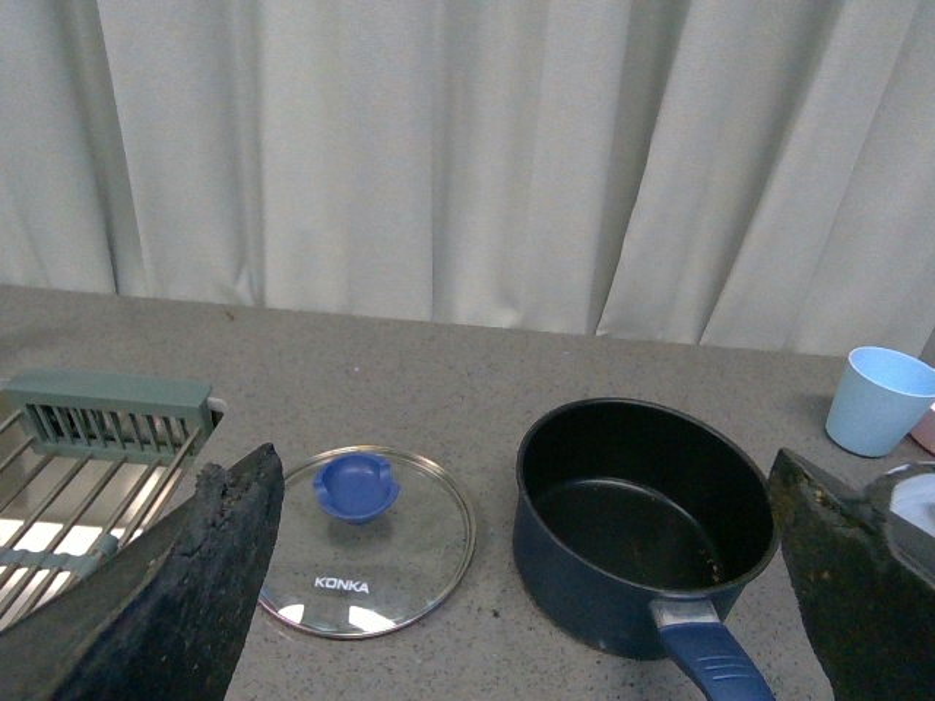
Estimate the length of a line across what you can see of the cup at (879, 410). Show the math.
True span ≈ 10.5 cm
Edges: (864, 456), (900, 353)
Span in pixels = √((900 − 864)² + (456 − 353)²) = 109 px
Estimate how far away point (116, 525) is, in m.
0.52
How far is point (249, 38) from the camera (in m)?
0.56
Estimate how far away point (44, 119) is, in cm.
59.8
